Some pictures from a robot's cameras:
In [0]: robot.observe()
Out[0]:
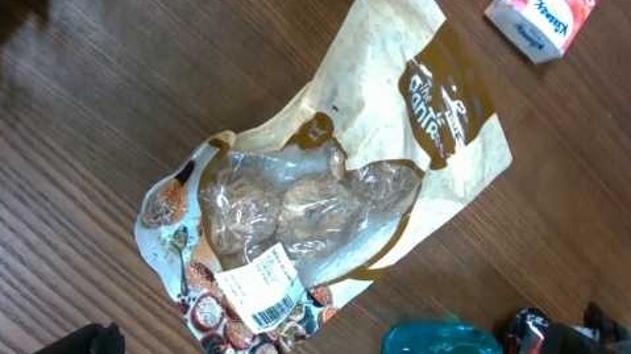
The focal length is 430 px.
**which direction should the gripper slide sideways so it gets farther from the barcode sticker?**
Right

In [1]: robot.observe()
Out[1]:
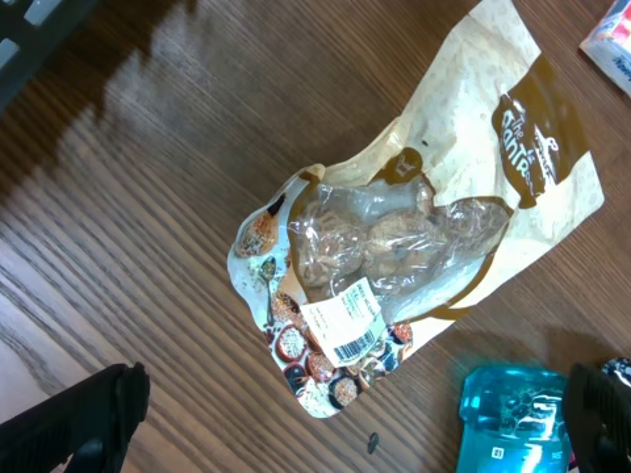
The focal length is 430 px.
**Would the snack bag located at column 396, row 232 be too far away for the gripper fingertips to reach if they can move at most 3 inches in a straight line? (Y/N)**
Y

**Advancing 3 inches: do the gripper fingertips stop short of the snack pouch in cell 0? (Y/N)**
Y

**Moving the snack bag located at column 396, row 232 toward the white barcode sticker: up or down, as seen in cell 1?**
Down

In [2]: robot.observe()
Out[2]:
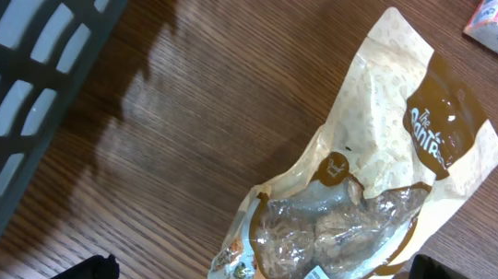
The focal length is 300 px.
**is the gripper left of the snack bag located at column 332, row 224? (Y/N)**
Y

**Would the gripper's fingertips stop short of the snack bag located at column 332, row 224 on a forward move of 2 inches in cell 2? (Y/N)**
Y

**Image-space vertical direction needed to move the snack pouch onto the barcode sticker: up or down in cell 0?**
Down

